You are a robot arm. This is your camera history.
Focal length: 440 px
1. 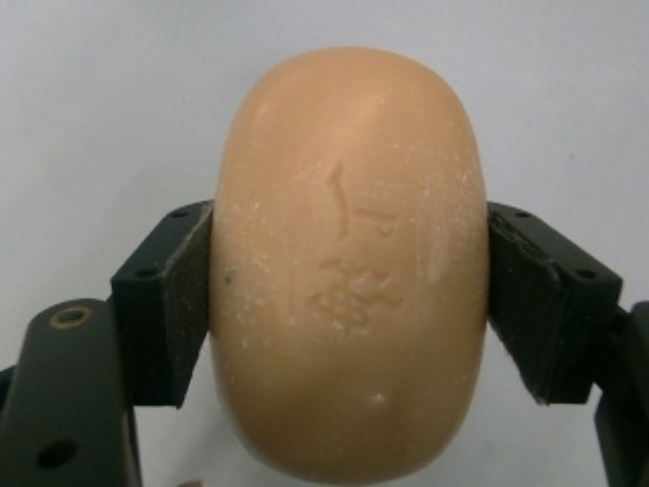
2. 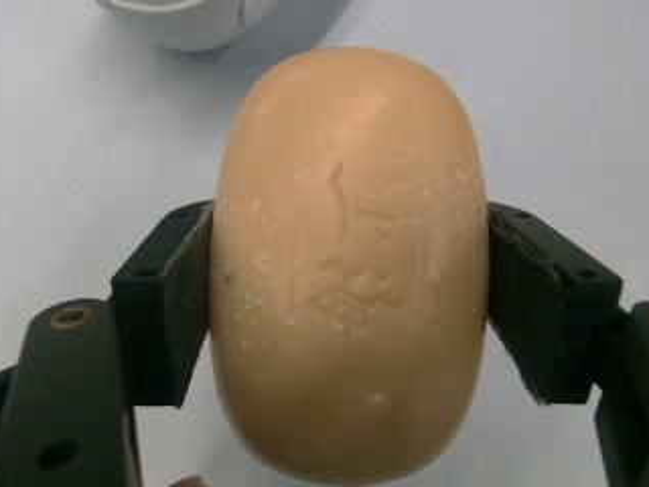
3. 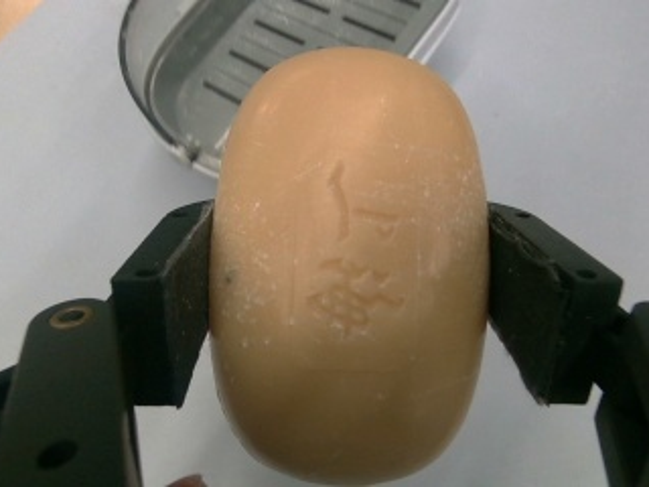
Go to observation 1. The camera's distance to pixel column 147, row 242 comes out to 3.2 in.
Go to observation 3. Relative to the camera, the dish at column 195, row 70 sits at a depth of 6.4 in.
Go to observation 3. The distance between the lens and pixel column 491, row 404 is 7.0 in.
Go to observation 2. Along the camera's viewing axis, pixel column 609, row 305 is 2.8 in out.
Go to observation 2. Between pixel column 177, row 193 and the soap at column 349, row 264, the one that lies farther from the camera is pixel column 177, row 193.
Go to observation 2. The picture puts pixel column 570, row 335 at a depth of 2.8 in.
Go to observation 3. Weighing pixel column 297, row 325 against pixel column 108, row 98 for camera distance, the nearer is pixel column 297, row 325.
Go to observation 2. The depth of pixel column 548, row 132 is 7.7 in.
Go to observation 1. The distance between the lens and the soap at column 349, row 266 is 3.0 in.
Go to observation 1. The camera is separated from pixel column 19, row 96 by 6.3 in.
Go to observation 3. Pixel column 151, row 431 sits 6.8 in from the camera.
